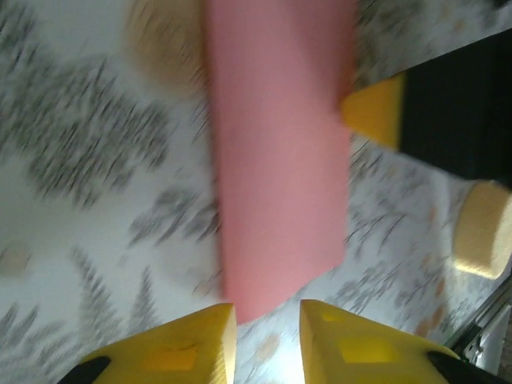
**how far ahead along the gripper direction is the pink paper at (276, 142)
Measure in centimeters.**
about 8.8 centimeters

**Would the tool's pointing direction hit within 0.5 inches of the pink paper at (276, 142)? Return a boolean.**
false

